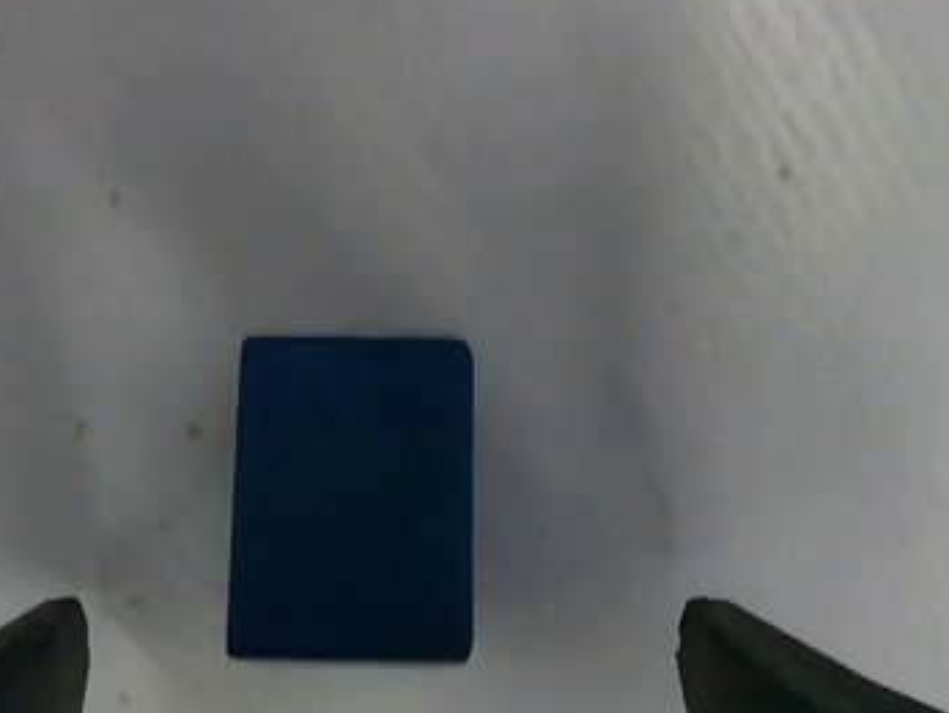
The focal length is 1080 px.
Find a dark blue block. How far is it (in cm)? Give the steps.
Location: (357, 484)
Edge pixels: (351, 338), (351, 659)
Size in pixels = 659 - 338 = 321 px
Physical size ≈ 3.7 cm
Distance = focal length * physical size / size in pixels = 1080 * 3.7 / 321 = 12.4 cm
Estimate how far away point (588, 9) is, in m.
0.10
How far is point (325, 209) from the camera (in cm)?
11.4
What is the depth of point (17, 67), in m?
0.11
